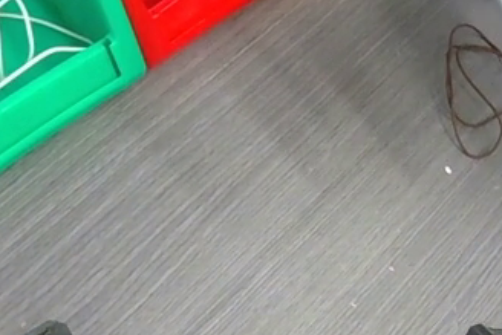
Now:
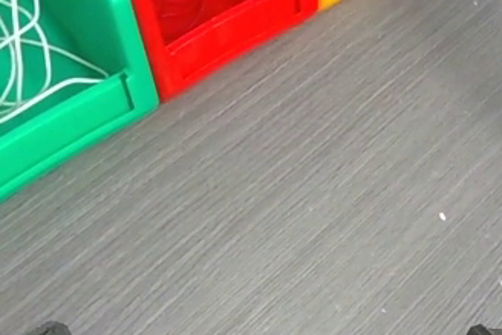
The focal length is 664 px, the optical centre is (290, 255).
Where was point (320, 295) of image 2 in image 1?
[325, 257]
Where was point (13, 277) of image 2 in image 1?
[11, 253]
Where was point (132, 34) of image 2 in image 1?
out of view
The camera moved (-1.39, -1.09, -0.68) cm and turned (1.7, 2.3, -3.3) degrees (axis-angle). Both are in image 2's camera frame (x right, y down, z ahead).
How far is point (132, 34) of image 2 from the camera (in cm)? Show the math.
Same point in image 1: out of view, so can't triangulate
Depth ≈ 32.4 cm
